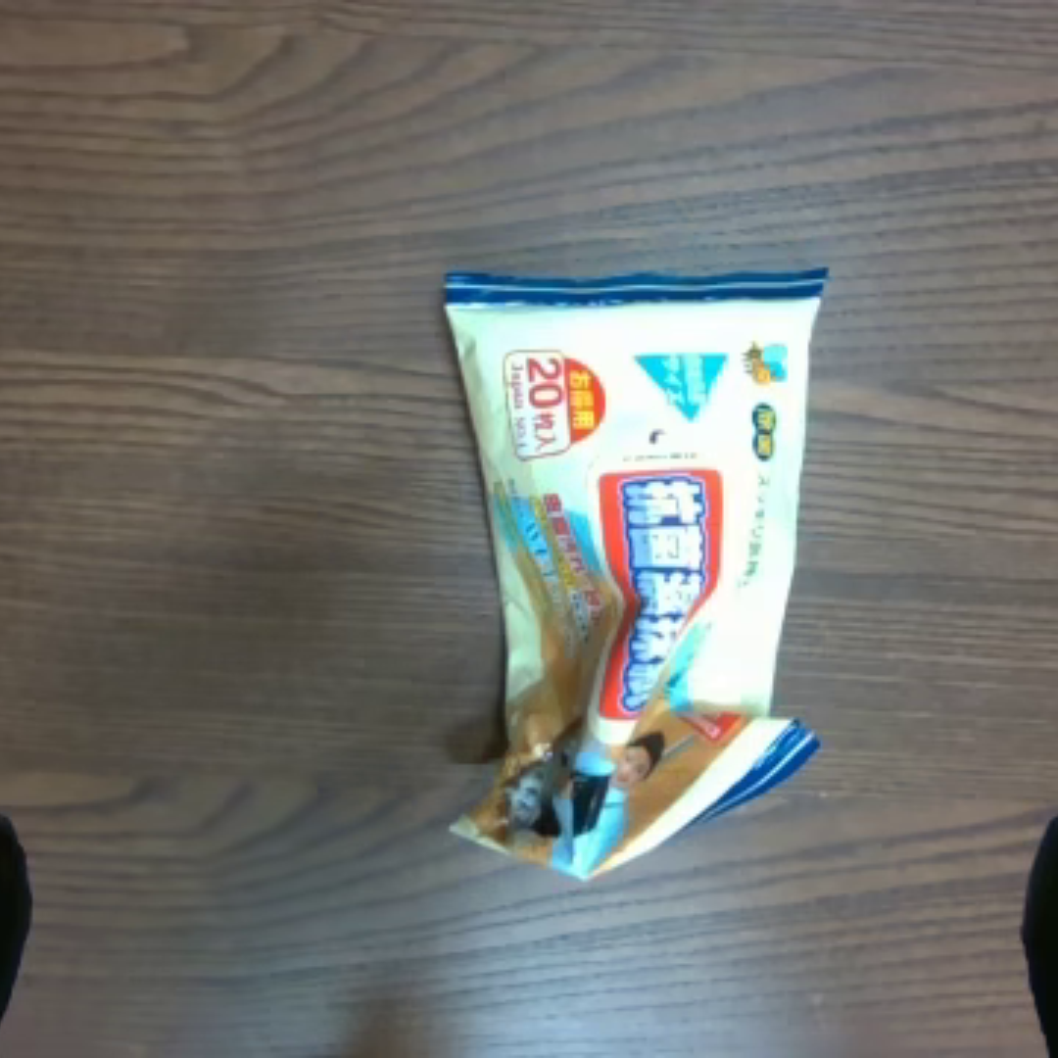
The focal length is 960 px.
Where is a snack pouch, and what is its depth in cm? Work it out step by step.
Pixel: (633, 371)
Endpoints: (636, 279), (640, 852)
Apparent size = sqrt((640 - 636)^2 + (852 - 279)^2) = 573 px
True size ≈ 19.9 cm
Distance from the camera = focal length * true size / apparent size = 960 * 19.9 / 573 = 33.3 cm
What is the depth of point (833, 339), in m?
0.364
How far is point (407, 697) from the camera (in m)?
0.367
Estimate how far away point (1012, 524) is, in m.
0.369
